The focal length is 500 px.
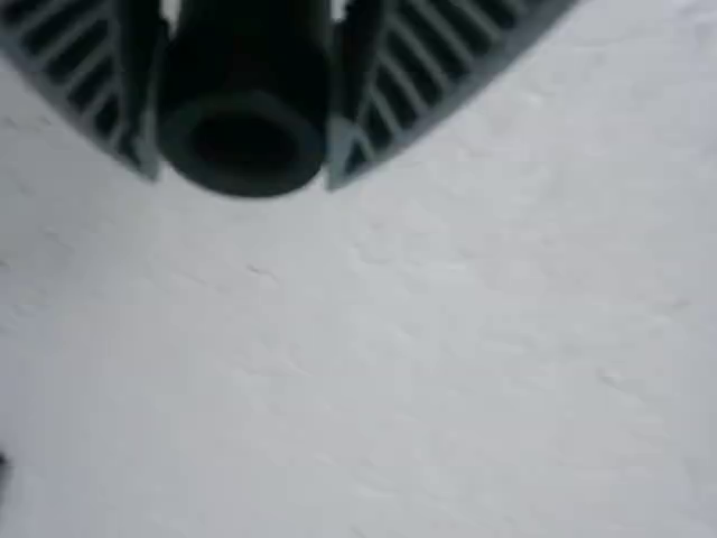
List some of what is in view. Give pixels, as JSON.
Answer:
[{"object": "black sleeve", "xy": [241, 137]}]

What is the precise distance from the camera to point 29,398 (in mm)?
237
